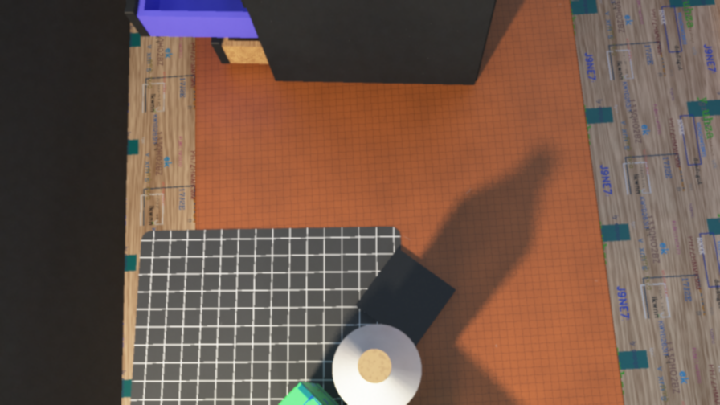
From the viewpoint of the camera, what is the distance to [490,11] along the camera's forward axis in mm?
862

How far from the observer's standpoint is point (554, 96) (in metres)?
1.06

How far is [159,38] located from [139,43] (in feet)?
0.16

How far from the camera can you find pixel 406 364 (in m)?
0.72

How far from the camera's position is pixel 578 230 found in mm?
1010

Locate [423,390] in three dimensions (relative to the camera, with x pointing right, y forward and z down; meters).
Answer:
(0.081, 0.970, 0.239)

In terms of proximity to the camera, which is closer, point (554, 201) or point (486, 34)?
point (486, 34)

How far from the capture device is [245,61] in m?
1.07

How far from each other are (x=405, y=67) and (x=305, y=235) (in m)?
0.26

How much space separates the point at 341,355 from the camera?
0.74 meters

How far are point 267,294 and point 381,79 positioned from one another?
0.34 m

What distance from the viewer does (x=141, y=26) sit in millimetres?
976

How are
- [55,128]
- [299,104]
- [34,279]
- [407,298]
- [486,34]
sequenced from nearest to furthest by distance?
[486,34] → [407,298] → [299,104] → [34,279] → [55,128]

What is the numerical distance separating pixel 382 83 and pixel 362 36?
14.6 cm

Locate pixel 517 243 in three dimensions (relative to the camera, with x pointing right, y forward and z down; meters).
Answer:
(0.209, 1.009, 0.055)

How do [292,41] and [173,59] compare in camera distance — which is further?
[173,59]

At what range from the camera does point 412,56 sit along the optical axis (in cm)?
98.6
